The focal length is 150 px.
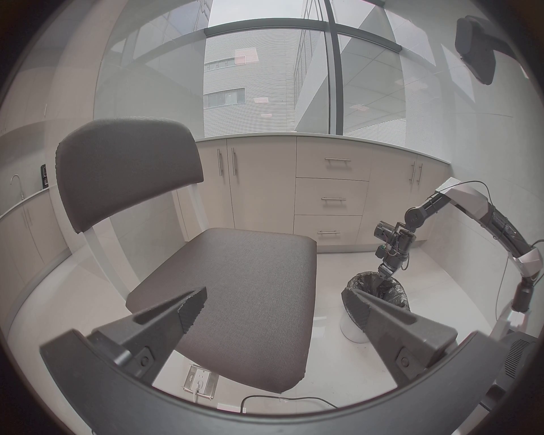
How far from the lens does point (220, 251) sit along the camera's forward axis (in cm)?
36.5

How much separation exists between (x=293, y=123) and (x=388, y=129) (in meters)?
0.894

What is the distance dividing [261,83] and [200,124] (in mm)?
641

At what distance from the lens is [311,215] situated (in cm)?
87.1

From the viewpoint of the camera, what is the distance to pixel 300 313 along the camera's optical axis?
0.208 m

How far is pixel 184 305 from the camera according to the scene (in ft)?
0.226

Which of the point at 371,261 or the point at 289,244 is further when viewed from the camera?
the point at 371,261

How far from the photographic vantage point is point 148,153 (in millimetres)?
256

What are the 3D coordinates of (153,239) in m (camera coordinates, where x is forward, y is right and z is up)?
(0.679, -0.666, -0.119)

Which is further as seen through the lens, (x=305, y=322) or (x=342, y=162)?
(x=342, y=162)

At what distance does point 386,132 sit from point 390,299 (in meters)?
1.382

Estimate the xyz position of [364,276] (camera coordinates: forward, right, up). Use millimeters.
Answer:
(513, 375, -240)

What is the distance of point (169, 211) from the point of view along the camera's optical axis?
81.8 centimetres

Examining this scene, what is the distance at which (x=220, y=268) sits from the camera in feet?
1.001

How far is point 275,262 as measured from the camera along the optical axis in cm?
32.6

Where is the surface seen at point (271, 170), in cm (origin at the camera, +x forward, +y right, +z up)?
(77.3, -0.5, 25.7)

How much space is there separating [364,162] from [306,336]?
0.873m

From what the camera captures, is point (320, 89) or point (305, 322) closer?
point (305, 322)

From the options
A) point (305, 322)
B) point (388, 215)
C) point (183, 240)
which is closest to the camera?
point (305, 322)

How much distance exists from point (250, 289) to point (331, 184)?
72.9cm

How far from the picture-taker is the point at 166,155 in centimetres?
30.5

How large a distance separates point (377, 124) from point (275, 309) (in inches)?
61.82

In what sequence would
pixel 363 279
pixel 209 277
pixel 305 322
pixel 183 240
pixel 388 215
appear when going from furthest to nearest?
pixel 183 240, pixel 388 215, pixel 363 279, pixel 209 277, pixel 305 322
